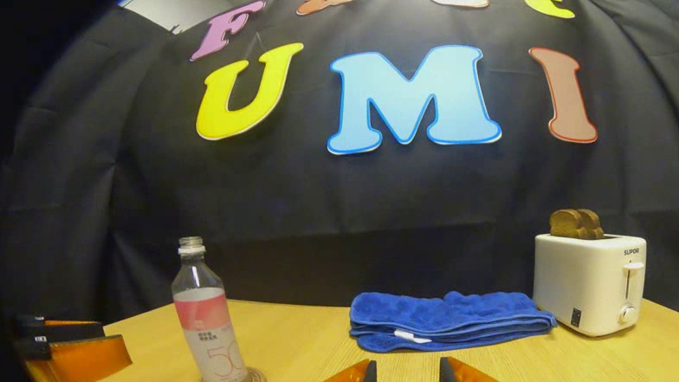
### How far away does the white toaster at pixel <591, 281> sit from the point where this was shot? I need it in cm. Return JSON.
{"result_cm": 25.0}

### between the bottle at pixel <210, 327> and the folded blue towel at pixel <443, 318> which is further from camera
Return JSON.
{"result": "folded blue towel"}

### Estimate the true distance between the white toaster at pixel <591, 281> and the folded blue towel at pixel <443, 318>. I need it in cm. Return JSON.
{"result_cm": 25.2}

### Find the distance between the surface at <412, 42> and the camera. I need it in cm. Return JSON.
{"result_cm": 67.4}

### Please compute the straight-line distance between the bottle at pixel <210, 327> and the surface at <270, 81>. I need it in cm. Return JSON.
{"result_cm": 70.6}

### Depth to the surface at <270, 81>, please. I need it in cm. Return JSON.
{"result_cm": 72.6}

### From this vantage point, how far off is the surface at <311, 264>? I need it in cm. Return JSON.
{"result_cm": 63.2}

